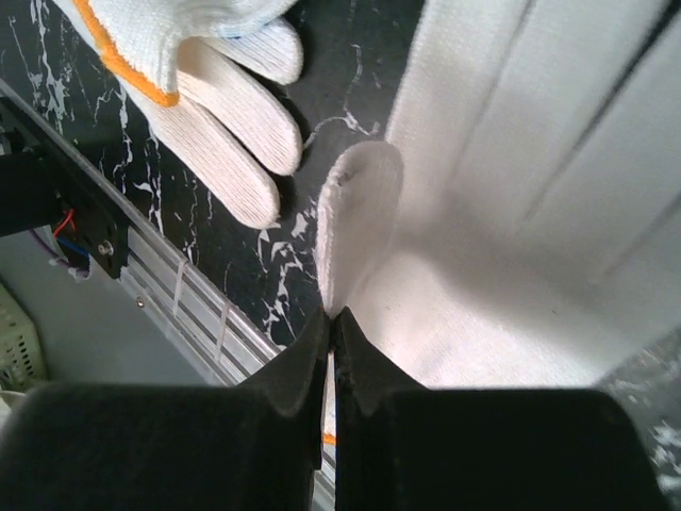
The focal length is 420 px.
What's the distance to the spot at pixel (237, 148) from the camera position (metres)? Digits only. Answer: 0.200
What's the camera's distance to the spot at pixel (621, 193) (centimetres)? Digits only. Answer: 12.1
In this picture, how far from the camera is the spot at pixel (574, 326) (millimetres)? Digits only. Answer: 143
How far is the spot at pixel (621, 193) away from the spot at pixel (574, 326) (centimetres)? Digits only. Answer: 4.8
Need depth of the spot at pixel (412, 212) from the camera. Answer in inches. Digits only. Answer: 6.6
